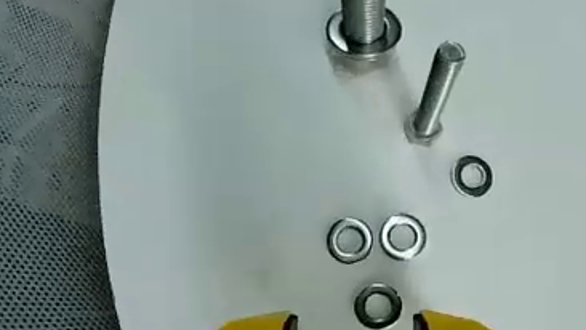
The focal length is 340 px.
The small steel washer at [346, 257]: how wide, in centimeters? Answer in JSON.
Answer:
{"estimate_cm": 1.9}
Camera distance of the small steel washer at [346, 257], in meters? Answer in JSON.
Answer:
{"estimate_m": 0.141}
